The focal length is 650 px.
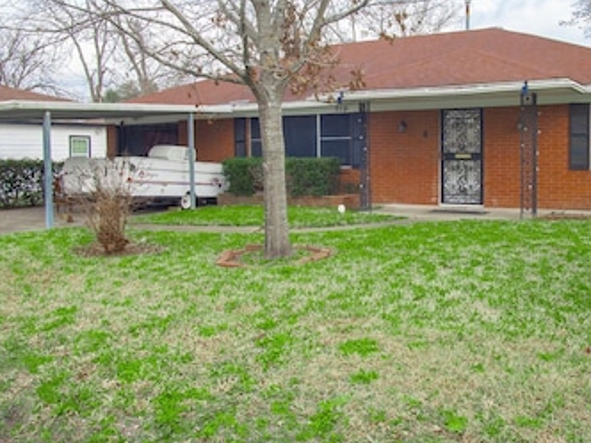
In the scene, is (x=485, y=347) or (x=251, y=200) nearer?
(x=485, y=347)

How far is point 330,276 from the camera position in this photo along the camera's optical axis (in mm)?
7004

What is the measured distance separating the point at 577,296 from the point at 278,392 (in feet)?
10.4

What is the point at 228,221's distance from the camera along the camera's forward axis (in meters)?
12.1

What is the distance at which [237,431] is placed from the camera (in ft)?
12.2

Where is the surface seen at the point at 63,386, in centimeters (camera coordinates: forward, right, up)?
(459, -153, -109)

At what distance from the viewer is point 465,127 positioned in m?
13.3

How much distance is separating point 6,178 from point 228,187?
6.61m

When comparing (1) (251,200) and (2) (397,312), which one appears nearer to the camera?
(2) (397,312)

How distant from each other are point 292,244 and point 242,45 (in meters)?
2.91

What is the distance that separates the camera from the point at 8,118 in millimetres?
14766

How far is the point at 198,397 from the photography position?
4.17 meters

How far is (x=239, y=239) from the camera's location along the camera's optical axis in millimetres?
9890

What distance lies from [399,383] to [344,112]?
36.7 feet

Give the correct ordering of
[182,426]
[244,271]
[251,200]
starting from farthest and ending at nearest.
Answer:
[251,200], [244,271], [182,426]

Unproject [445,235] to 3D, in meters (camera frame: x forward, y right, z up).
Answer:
(9.50, 2.23, -0.21)

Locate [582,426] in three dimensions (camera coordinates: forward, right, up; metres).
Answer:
(3.38, 1.51, -1.07)

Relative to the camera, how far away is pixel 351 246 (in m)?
8.92

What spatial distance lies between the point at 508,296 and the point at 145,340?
3.18 m

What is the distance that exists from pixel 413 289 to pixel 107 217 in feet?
14.7

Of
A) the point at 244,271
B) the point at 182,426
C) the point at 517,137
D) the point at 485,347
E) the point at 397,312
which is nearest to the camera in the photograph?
the point at 182,426

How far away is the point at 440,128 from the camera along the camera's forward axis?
13.6 meters

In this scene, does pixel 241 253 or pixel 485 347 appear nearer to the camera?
pixel 485 347
